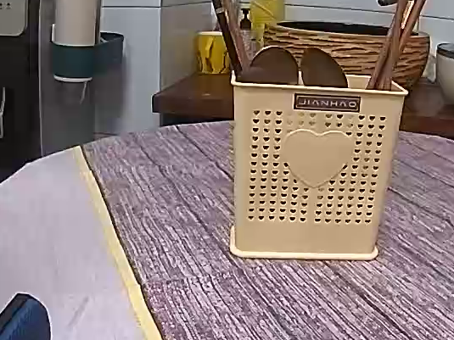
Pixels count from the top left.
[request] Looking at the frame, which way is the woven basin located at (352,43) from the utensil holder located at (310,151), up or down?
[reply] up
[request] Is the utensil holder located at (310,151) less than 5.9 cm wide?
[reply] no
[request] Depth relative to the camera, the utensil holder located at (310,151) vs the woven basin located at (352,43): closer or farther?
[reply] closer
